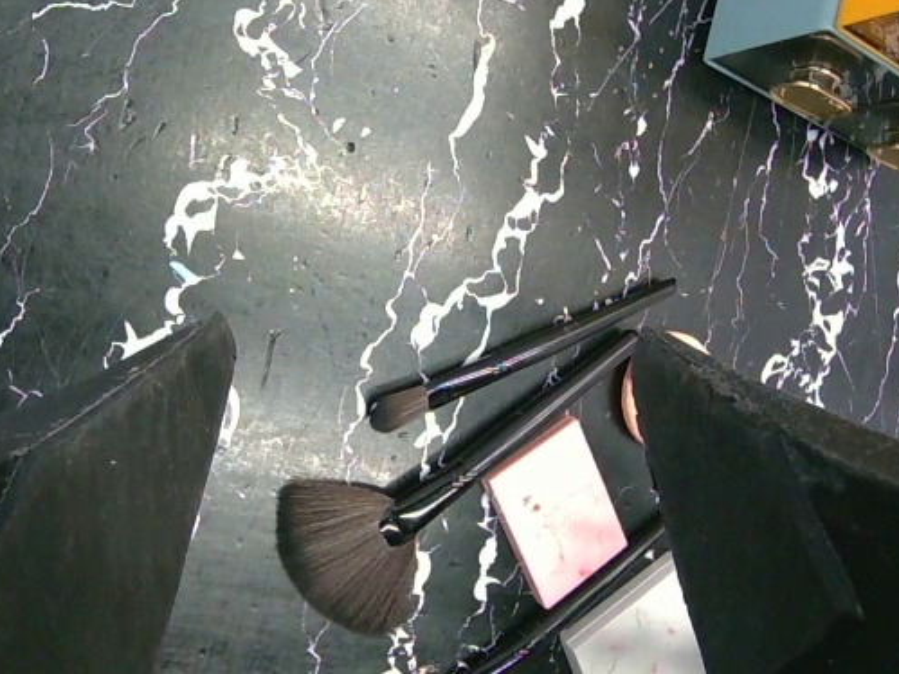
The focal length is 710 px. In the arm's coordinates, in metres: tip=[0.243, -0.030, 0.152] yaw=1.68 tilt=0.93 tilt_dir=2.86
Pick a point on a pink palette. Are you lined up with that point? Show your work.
Pink palette: at (550, 498)
Going straight down, the gripper lands at: (272, 282)
Gap right in the picture ≈ 0.123 m
Gap up in the picture ≈ -0.102 m
Picture right, in the arm's axes = (cos(yaw), sin(yaw)) = (cos(1.68), sin(1.68)) = (-0.109, 0.994)
Picture up, in the arm's axes = (-sin(yaw), cos(yaw)) = (-0.994, -0.109)
Move = gap right · picture right + gap up · picture up = 0.123 · (-0.109, 0.994) + (-0.102) · (-0.994, -0.109) = (0.088, 0.133) m
Target = tip + move = (0.243, -0.030) + (0.088, 0.133) = (0.331, 0.103) m
Length of the move = √(0.088² + 0.133²) = 0.159 m
Lined up (within 0.02 m)? 0.159 ≥ 0.02, so no
